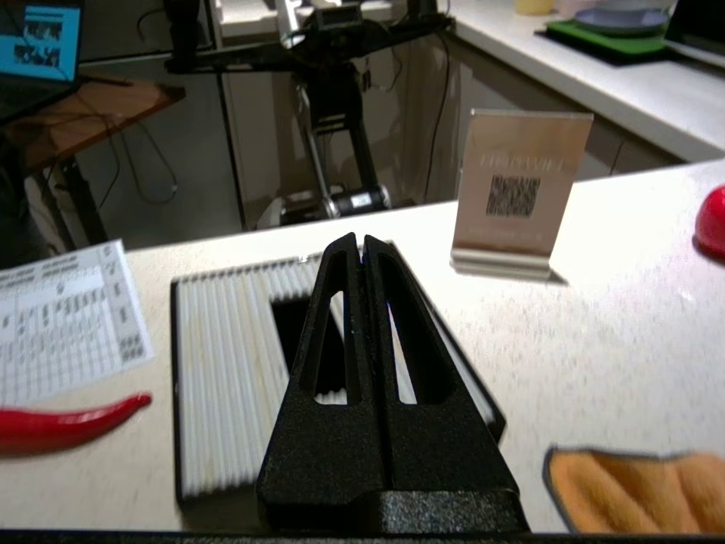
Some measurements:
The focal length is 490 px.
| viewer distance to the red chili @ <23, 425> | 332 mm |
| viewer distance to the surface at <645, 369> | 418 mm |
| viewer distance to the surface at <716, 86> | 923 mm |
